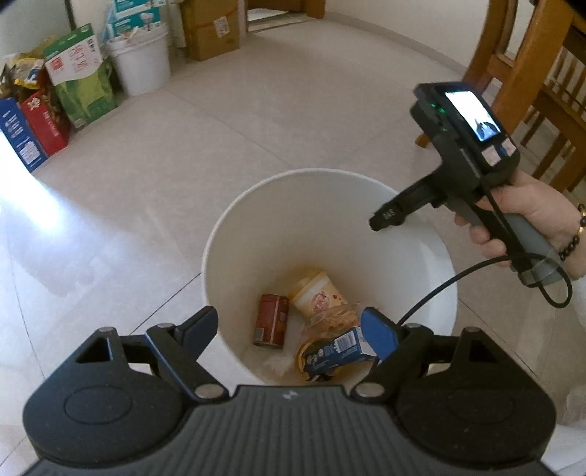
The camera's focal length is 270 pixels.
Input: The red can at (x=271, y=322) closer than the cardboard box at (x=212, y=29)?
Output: Yes.
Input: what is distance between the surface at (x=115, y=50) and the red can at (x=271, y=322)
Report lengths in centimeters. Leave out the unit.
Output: 104.4
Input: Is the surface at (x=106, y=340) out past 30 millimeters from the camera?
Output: Yes.
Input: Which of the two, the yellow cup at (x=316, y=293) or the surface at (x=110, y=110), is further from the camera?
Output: surface at (x=110, y=110)
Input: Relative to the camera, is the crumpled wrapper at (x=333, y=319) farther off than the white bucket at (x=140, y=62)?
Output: No.
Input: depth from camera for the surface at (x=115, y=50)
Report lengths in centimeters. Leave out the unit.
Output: 62.0
